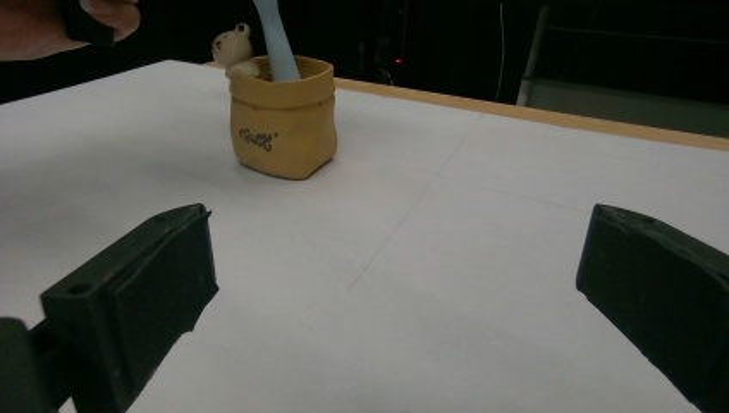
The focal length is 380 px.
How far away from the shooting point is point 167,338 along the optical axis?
0.244ft

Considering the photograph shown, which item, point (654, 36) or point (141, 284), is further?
point (654, 36)

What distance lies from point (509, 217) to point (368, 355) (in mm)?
138

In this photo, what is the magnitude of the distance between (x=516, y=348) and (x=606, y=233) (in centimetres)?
10.6

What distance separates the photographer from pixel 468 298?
191 mm

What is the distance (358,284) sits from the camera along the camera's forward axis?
19.9 centimetres

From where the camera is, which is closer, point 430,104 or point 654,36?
point 430,104

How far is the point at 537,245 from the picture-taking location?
22.4 centimetres

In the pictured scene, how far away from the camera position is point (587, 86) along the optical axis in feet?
4.686

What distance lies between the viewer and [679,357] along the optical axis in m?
0.065

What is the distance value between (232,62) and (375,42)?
1737 millimetres

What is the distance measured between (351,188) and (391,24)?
1784mm

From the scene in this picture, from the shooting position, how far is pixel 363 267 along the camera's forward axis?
0.210 m

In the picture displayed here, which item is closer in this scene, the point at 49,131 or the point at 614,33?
the point at 49,131

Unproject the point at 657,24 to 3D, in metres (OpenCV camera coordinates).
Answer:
(1.001, -0.617, 1.264)

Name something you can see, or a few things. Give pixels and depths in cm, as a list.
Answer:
- yellow-brown holder cup (282, 116): 26.0 cm

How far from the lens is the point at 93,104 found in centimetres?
43.9

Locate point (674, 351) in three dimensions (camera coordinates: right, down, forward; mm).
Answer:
(56, 26, 66)
